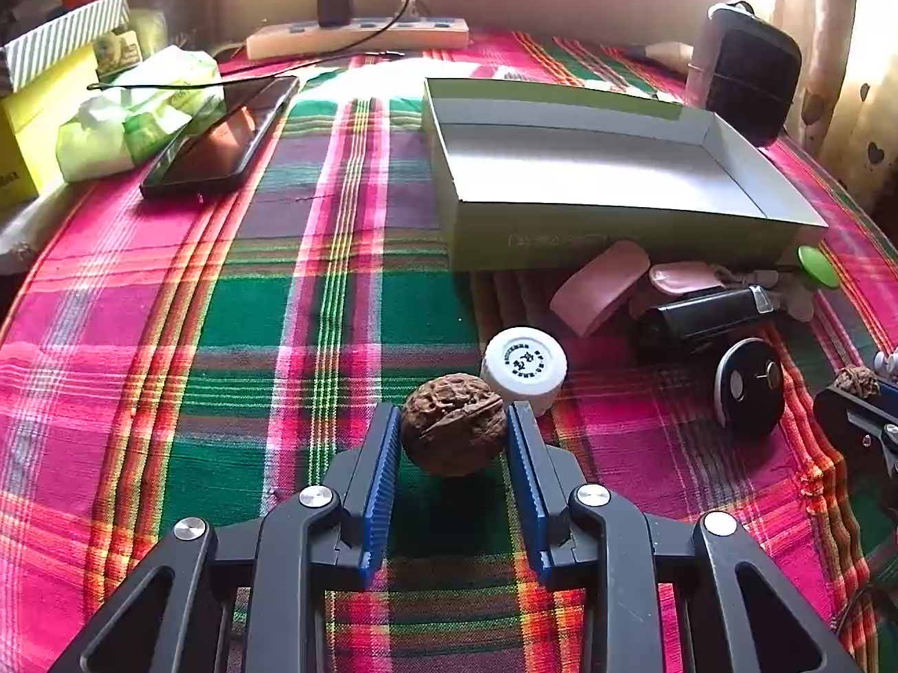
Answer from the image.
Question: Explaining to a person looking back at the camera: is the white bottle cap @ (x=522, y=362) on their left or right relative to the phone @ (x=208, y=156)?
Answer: Left.

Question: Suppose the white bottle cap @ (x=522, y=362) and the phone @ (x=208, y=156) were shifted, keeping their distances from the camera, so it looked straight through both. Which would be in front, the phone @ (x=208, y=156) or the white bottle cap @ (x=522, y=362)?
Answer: The white bottle cap.

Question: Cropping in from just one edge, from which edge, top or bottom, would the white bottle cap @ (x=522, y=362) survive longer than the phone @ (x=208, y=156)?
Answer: Top.

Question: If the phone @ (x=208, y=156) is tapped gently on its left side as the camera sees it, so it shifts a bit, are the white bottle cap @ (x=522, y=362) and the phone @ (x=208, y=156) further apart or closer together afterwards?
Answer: Closer together.

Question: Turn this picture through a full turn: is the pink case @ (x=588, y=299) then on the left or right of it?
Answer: Right.

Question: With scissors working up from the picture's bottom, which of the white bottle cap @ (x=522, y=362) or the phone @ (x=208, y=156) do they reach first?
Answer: The white bottle cap.

